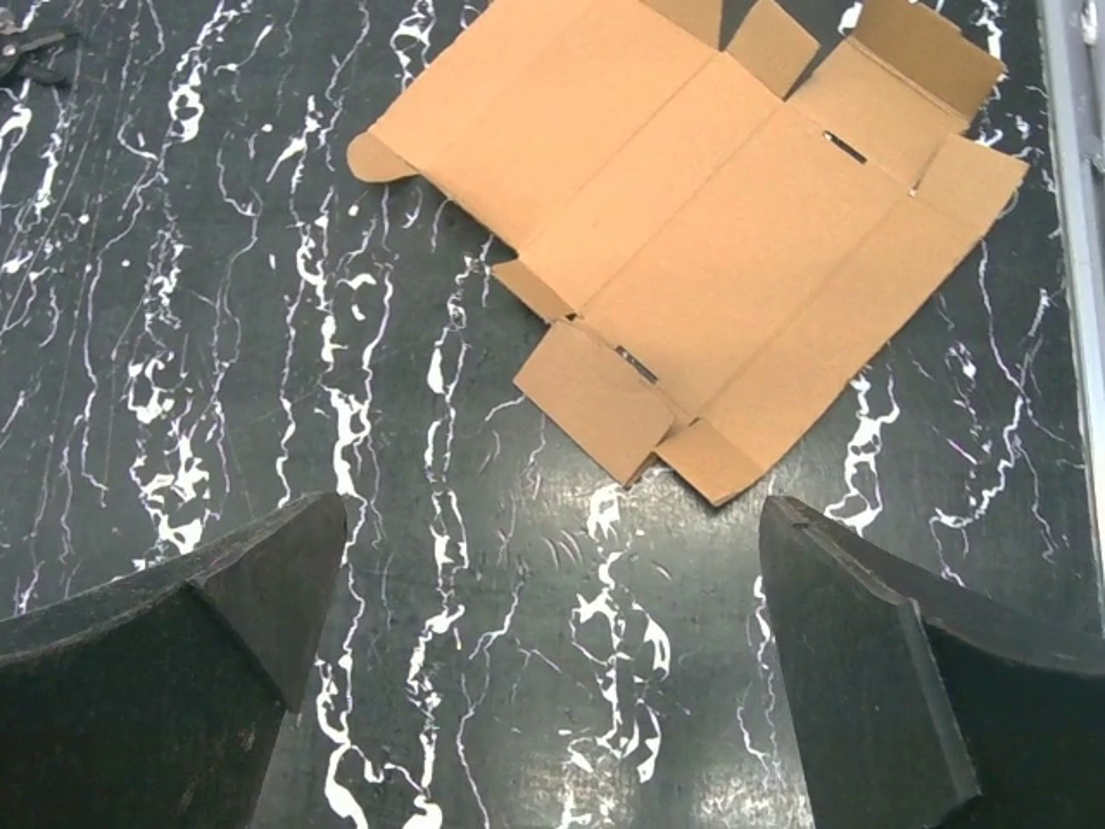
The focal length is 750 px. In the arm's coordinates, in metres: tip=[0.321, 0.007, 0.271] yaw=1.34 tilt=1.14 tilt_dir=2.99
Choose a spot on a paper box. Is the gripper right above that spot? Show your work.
Paper box: pixel (738, 225)
Going straight down, the gripper lands at: (641, 581)
Error right in the picture ≈ 0.061 m
Error up in the picture ≈ 0.197 m
Picture right, in the arm's axes = (cos(yaw), sin(yaw)) = (cos(1.34), sin(1.34)) = (0.229, 0.973)
Picture up, in the arm's axes = (-sin(yaw), cos(yaw)) = (-0.973, 0.229)
Move = error right · picture right + error up · picture up = 0.061 · (0.229, 0.973) + 0.197 · (-0.973, 0.229) = (-0.178, 0.104) m
Target = tip + move = (0.321, 0.007) + (-0.178, 0.104) = (0.143, 0.111) m
Length of the move = √((-0.178)² + 0.104²) = 0.206 m
Lined up (within 0.02 m)? 0.206 ≥ 0.02, so no
